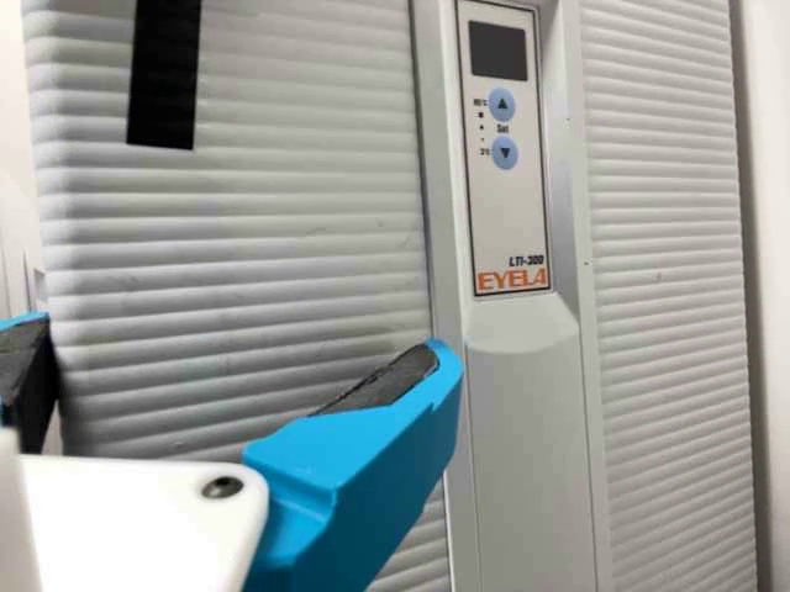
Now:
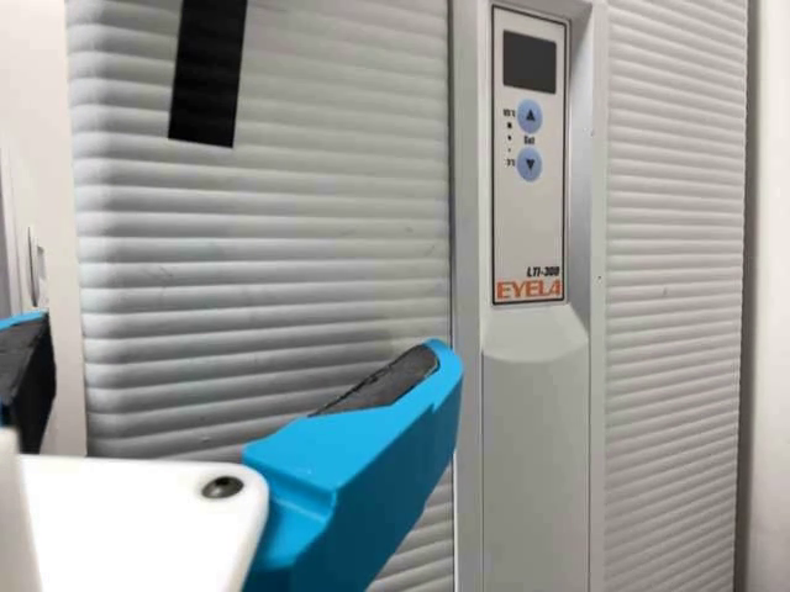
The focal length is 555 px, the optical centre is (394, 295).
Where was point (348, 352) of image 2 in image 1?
[324, 350]
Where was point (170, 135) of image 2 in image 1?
[129, 140]
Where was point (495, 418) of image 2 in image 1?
[485, 413]
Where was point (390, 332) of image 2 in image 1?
[368, 329]
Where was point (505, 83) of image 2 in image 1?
[474, 73]
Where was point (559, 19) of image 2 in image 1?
[526, 6]
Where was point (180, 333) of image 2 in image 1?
[149, 337]
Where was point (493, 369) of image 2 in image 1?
[478, 362]
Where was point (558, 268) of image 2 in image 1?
[542, 256]
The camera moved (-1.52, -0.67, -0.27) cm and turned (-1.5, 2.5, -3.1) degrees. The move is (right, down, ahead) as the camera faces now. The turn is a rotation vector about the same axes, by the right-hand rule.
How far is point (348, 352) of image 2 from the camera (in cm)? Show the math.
In image 1: (324, 350)
Lens distortion: small
Without the rotation = (324, 350) rotated by (1.5, -2.5, 3.1) degrees = (297, 331)
Parallax in x = 297 - 348 = -51 px
Pixels from centre = 297 - 394 = -97 px
Depth = (focal length * move right - pixels from centre * move ahead) / parallax = (555 * (-1.52) - (-97) * (-0.27)) / (-51) = (-843.6 - 26.19) / (-51) = -869.79 / (-51) = 17.1 cm
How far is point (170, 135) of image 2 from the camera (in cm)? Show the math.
In image 1: (129, 140)
Lens distortion: small
Without the rotation = (129, 140) rotated by (1.5, -2.5, 3.1) degrees = (106, 105)
Parallax in x = 106 - 170 = -64 px
Pixels from centre = 106 - 394 = -288 px
Depth = (focal length * move right - pixels from centre * move ahead) / parallax = (555 * (-1.52) - (-288) * (-0.27)) / (-64) = (-843.6 - 77.76) / (-64) = -921.36 / (-64) = 14.4 cm
